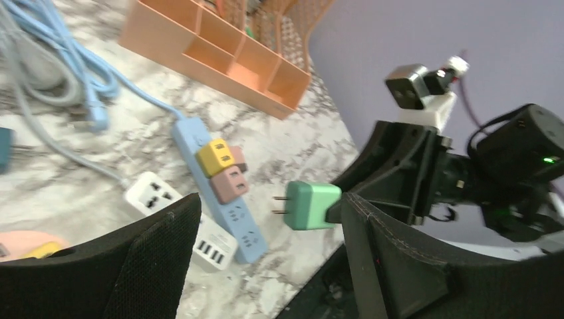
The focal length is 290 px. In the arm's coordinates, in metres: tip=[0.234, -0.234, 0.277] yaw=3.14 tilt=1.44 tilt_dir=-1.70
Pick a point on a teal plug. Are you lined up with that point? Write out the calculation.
Teal plug: pixel (310, 199)
Spot straight below the gripper: (119, 267)
Error right in the image ≈ 0.085 m
Error up in the image ≈ 0.038 m
Image right, in the arm's axes = (cos(yaw), sin(yaw)) = (cos(3.14), sin(3.14)) = (-1.000, 0.002)
Image up, in the arm's axes = (-sin(yaw), cos(yaw)) = (-0.002, -1.000)
Move = error right × image right + error up × image up = 0.085 × (-1.000, 0.002) + 0.038 × (-0.002, -1.000) = (-0.085, -0.038) m
Target = tip + move = (0.234, -0.234) + (-0.085, -0.038) = (0.149, -0.272) m
Distance to move = √((-0.085)² + (-0.038)²) = 0.093 m
Lined up (within 0.02 m)? 0.093 ≥ 0.02, so no
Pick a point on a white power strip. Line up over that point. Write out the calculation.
White power strip: pixel (149, 195)
Spot straight below the gripper: (119, 267)
Error right in the image ≈ 0.006 m
Error up in the image ≈ 0.079 m
Image right, in the arm's axes = (cos(yaw), sin(yaw)) = (cos(3.14), sin(3.14)) = (-1.000, 0.002)
Image up, in the arm's axes = (-sin(yaw), cos(yaw)) = (-0.002, -1.000)
Move = error right × image right + error up × image up = 0.006 × (-1.000, 0.002) + 0.079 × (-0.002, -1.000) = (-0.006, -0.079) m
Target = tip + move = (0.234, -0.234) + (-0.006, -0.079) = (0.228, -0.313) m
Distance to move = √((-0.006)² + (-0.079)²) = 0.079 m
Already lined up (within 0.02 m)? 0.079 ≥ 0.02, so no
